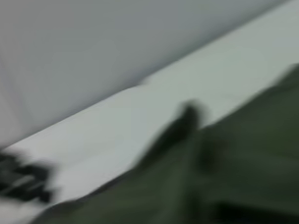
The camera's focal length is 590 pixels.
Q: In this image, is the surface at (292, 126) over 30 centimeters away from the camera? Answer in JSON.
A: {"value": true}
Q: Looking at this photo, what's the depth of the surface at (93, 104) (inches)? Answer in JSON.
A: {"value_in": 36.3}
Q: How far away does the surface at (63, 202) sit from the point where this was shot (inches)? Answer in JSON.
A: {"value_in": 24.0}
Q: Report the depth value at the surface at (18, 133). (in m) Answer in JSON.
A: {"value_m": 0.868}
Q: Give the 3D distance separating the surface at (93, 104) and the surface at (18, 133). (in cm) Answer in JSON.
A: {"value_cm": 12.2}
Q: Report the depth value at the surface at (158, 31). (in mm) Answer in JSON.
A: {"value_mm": 972}
